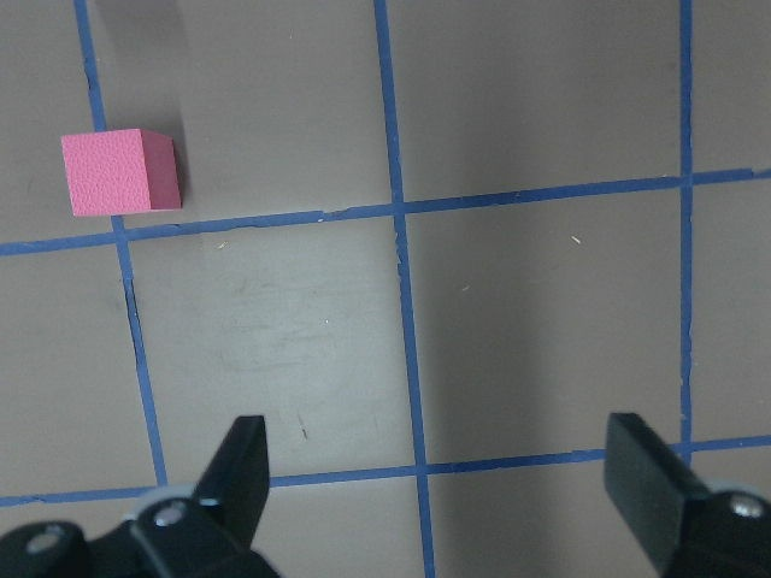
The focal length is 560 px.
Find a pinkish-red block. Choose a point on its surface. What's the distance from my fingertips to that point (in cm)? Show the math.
Where the fingertips would meet: pixel (435, 424), depth ≈ 15.9 cm
Pinkish-red block: pixel (119, 171), depth ≈ 41.2 cm
Ahead = object depth − fingertip depth = 41.2 − 15.9 = 25.3 cm
Right of the fingertips ≈ -21.3 cm
Down from the fingertips ≈ -12.3 cm
Distance = √(ahead² + right² + down²) = √(25.3² + (-21.3)² + (-12.3)²) = 35.3 cm
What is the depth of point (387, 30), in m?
0.45
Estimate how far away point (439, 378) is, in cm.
49.9
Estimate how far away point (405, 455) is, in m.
0.51
